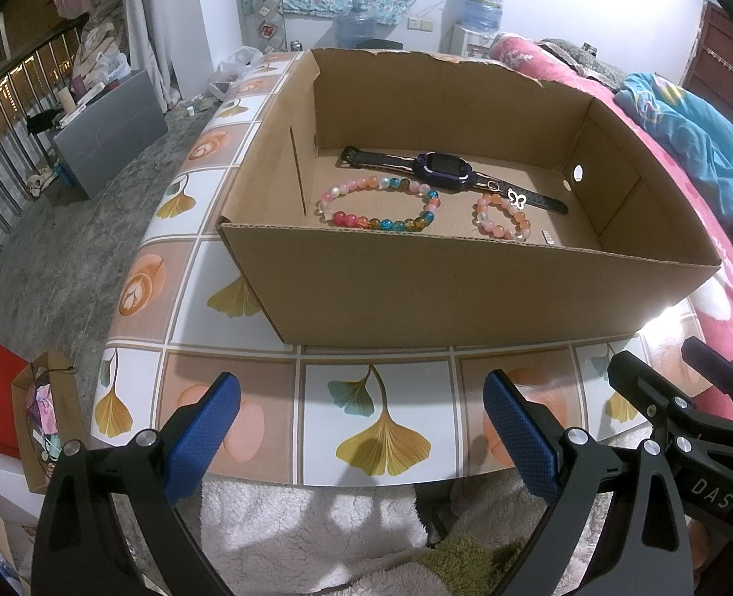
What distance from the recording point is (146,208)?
88.7 centimetres

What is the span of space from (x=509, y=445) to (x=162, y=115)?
175.3cm

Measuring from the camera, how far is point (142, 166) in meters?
1.016

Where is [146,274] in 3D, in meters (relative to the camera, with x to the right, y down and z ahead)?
(-0.184, -0.019, 0.207)

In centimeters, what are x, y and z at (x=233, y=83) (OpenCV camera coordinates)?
(-69.9, -112.8, 121.0)

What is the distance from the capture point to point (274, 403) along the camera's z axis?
0.170m

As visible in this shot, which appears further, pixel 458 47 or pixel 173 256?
pixel 458 47

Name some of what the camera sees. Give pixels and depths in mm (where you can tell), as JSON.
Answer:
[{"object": "open cardboard box", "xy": [460, 293], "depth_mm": 127}, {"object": "table", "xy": [385, 422], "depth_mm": 168}, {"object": "smaller pink bead bracelet", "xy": [505, 217]}, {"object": "purple watch", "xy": [443, 167], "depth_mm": 256}, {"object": "large multicolour bead bracelet", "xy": [378, 204]}]

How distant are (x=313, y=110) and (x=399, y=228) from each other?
0.449 ft

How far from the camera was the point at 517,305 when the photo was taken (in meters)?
0.138

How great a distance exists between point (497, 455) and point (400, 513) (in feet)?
0.388

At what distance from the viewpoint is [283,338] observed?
17.8cm

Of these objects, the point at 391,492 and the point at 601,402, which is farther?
the point at 391,492

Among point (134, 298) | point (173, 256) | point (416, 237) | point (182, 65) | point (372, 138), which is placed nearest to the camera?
point (416, 237)

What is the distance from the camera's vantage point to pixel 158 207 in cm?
25.0

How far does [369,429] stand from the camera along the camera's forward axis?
0.544 feet

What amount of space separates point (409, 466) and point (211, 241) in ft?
0.723

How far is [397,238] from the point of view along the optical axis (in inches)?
3.73
